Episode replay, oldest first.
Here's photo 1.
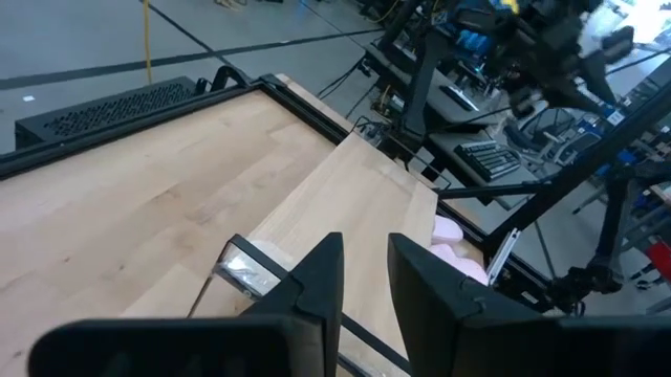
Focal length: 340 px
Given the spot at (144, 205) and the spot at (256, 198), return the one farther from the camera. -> the spot at (256, 198)
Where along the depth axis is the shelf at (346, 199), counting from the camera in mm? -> 455 millimeters
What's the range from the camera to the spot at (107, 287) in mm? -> 364 millimeters
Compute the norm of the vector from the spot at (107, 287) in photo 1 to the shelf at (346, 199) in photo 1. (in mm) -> 292 millimeters
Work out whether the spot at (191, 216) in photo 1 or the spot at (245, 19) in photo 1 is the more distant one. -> the spot at (245, 19) in photo 1
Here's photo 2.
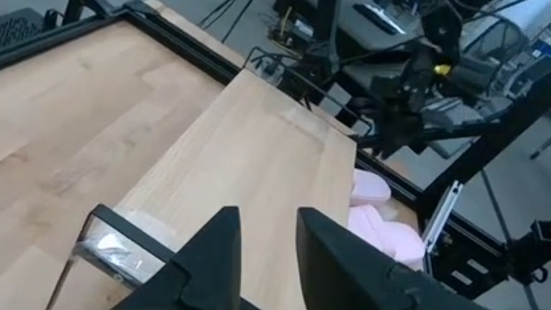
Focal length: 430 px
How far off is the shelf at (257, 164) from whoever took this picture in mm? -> 456 millimeters
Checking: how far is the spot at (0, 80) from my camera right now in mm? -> 534 millimeters
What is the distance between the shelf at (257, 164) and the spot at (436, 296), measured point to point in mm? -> 393 millimeters
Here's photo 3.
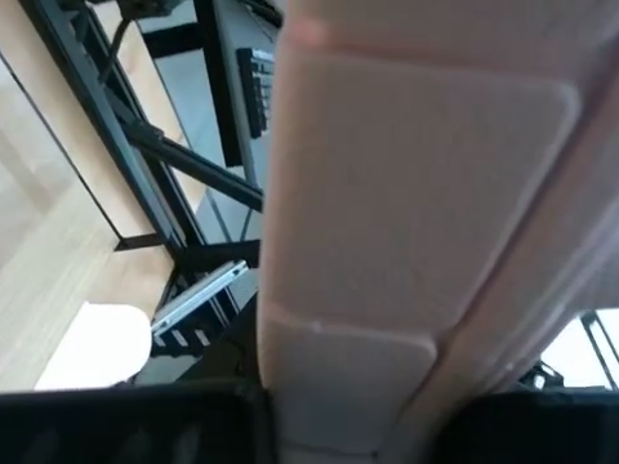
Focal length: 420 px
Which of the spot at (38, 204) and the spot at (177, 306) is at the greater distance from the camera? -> the spot at (177, 306)
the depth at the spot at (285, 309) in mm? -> 56 millimeters
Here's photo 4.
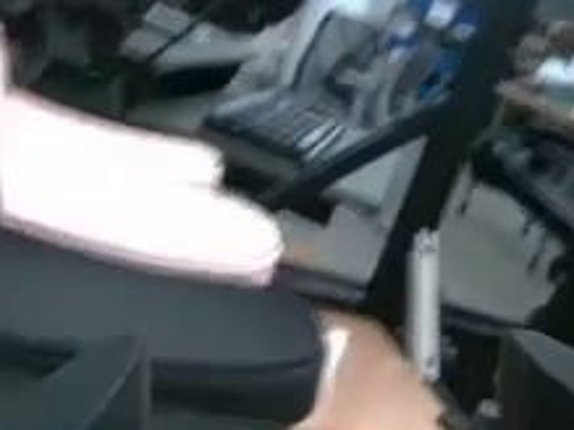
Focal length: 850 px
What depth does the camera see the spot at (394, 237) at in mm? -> 888 millimeters
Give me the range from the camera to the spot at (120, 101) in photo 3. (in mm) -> 438 millimeters
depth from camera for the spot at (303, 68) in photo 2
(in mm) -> 825 millimeters
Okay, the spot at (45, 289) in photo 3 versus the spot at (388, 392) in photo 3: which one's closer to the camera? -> the spot at (388, 392) in photo 3
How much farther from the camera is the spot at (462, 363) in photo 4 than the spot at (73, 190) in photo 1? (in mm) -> 507 millimeters
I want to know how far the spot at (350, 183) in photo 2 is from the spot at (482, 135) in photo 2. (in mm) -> 427 millimeters
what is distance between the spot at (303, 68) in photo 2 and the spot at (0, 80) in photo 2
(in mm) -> 513 millimeters
